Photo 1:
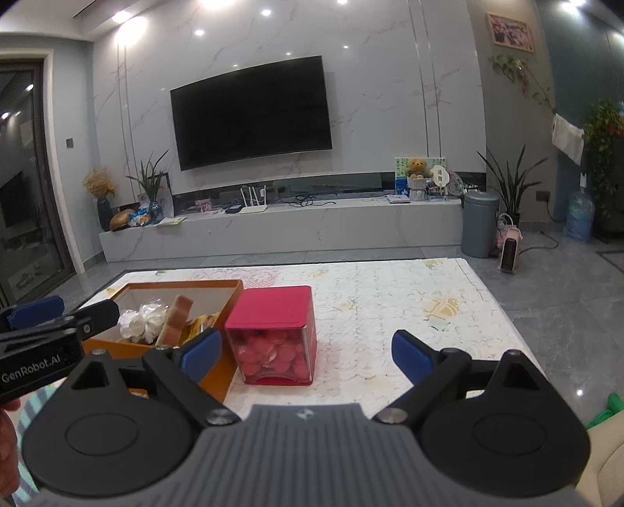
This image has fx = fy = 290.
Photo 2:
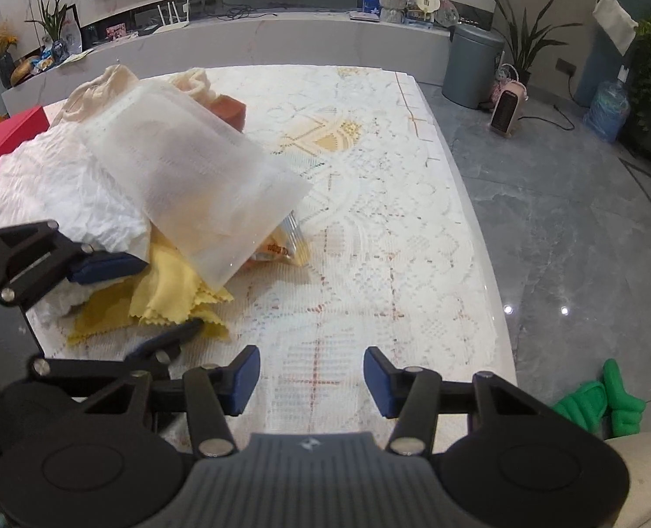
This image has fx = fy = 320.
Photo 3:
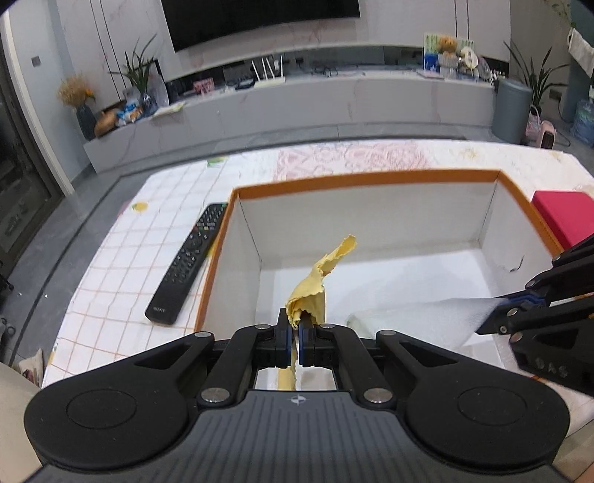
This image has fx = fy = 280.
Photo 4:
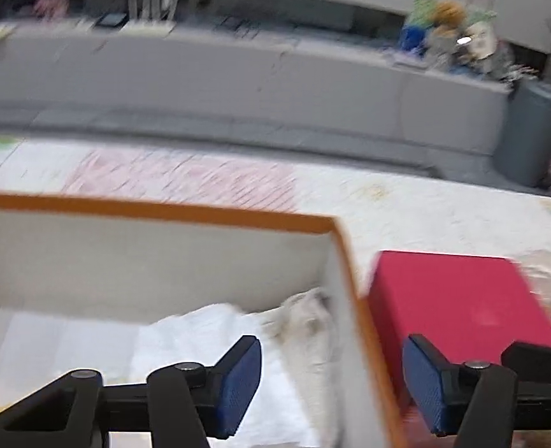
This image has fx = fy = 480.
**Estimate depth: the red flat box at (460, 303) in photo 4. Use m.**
Depth: 0.29 m.

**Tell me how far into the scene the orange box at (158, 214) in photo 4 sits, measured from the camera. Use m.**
Depth: 0.34 m.

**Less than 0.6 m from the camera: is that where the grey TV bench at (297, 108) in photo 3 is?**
No

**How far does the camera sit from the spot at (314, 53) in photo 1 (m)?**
Maybe 1.68 m.

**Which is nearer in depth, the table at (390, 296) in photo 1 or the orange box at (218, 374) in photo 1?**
The orange box, I think.

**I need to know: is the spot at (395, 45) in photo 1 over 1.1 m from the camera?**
Yes

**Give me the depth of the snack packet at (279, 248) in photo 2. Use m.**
About 0.20 m from the camera.

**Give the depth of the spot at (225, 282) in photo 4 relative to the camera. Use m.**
I'd say 0.38 m.

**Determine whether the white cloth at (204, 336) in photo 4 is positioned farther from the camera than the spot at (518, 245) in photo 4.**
No

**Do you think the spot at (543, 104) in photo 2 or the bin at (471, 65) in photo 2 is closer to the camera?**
It looks like the bin at (471, 65) in photo 2 is nearer.

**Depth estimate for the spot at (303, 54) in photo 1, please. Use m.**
Maybe 1.69 m.

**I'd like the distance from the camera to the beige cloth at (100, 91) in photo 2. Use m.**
Estimated at 0.17 m.

